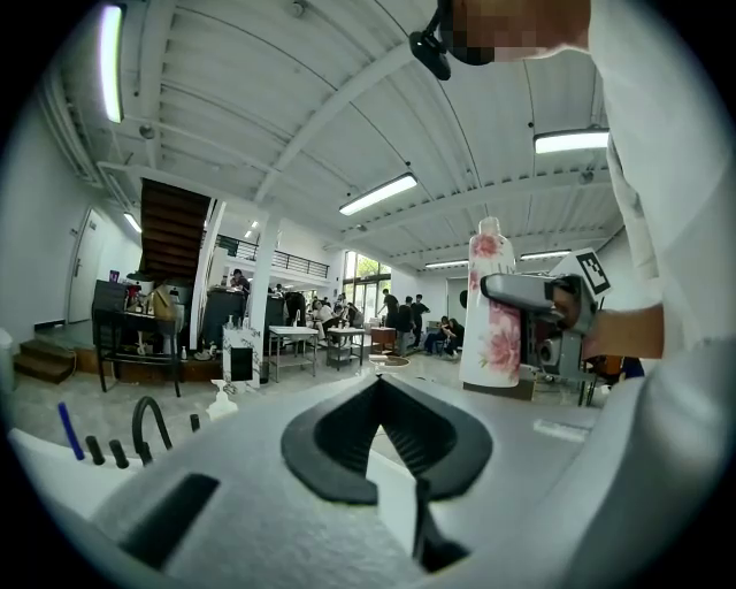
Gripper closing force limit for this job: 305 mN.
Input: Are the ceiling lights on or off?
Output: On
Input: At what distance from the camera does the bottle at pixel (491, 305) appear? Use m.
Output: 0.15m
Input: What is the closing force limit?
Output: 305 mN
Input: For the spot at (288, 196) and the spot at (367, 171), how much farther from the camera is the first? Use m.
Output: 0.50m
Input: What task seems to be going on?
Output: Someone is using a hand-held gripper to hold a white bottle with a floral pattern.
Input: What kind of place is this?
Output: It is a large indoor workshop-like room with white walls, tables and a staircase.
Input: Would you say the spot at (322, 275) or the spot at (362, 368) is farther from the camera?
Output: the spot at (322, 275)
